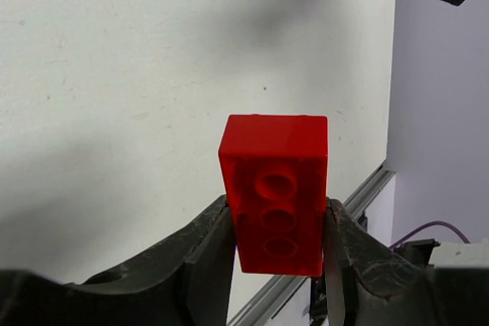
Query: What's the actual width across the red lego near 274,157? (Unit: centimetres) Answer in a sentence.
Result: The width of the red lego near 274,157 is 3.1 centimetres.
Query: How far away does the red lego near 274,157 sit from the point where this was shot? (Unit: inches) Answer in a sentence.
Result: From the lens, the red lego near 274,157 is about 4.5 inches away.
